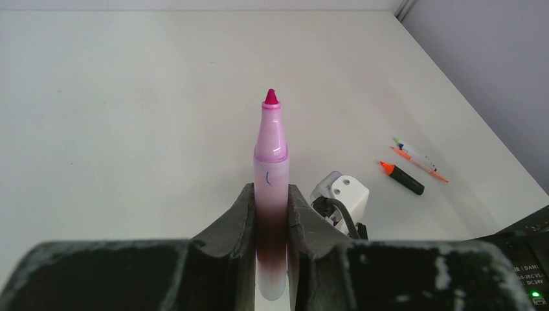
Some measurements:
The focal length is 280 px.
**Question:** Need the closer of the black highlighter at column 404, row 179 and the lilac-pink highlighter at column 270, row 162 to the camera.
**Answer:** the lilac-pink highlighter

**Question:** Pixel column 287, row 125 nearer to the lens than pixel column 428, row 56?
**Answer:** yes

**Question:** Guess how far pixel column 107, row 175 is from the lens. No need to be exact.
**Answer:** ~16in

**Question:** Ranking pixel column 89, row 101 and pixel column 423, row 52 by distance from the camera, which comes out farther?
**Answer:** pixel column 423, row 52

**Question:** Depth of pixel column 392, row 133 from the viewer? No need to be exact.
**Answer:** ~24in

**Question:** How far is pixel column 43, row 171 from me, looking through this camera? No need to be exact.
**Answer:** ~16in

